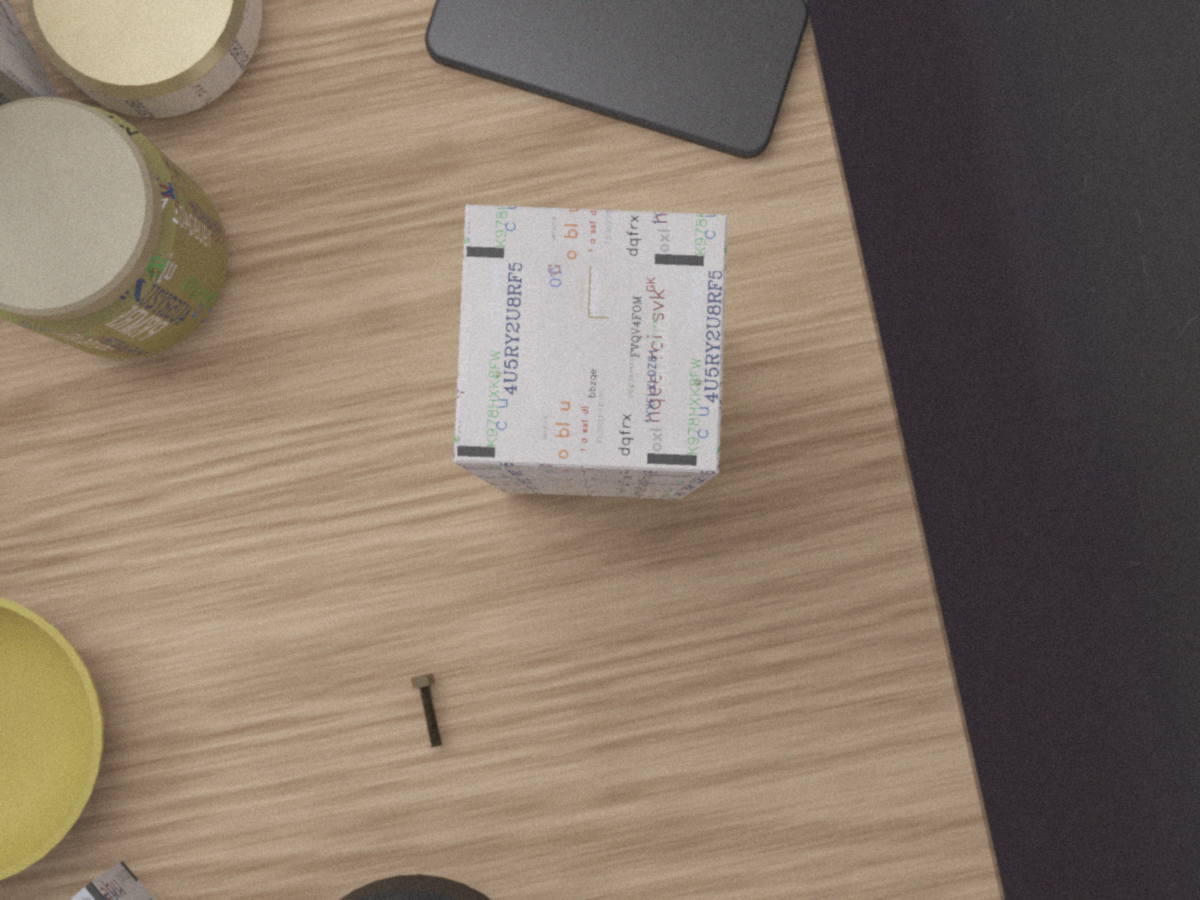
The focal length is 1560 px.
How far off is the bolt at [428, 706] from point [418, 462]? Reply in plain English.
Around 3.8 inches, point to point.
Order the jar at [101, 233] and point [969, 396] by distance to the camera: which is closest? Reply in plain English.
That would be the jar at [101, 233].
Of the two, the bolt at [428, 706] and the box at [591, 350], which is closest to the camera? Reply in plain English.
The nearer one is the box.
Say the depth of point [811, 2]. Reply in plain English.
39.8 inches from the camera.
